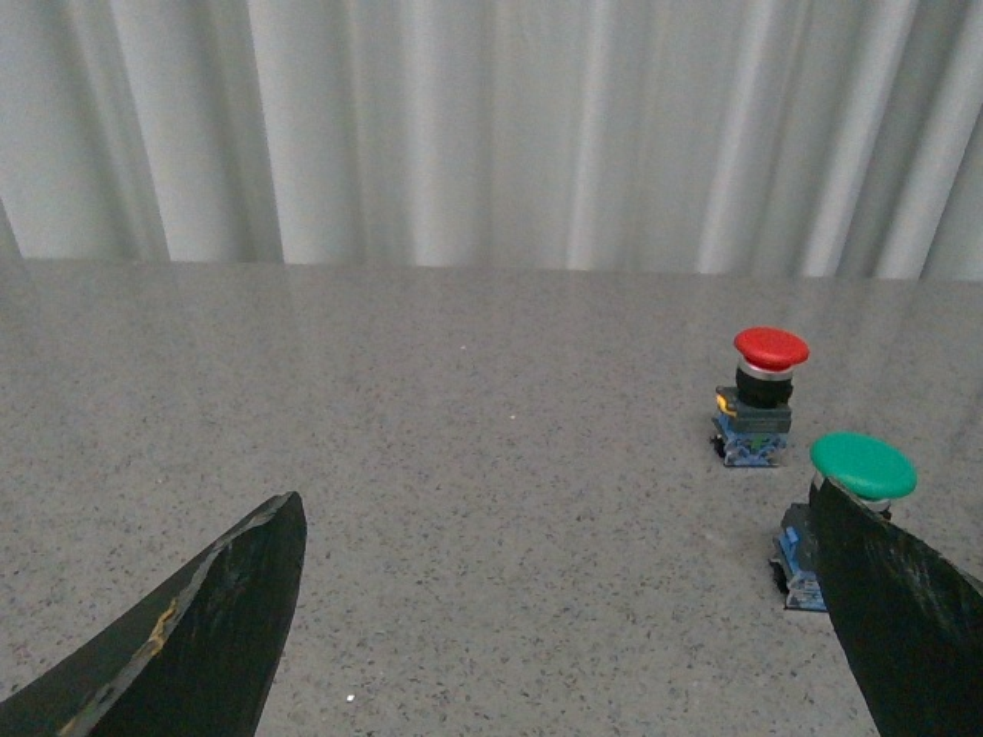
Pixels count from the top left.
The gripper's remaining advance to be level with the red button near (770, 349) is 21.2 centimeters.
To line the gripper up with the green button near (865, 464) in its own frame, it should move 14.0 centimeters to the right and 8.2 centimeters down.
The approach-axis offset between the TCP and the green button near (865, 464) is 11.5 centimeters.
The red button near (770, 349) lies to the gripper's right.
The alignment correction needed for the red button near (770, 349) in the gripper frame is 14.1 centimeters to the right and 8.1 centimeters down.
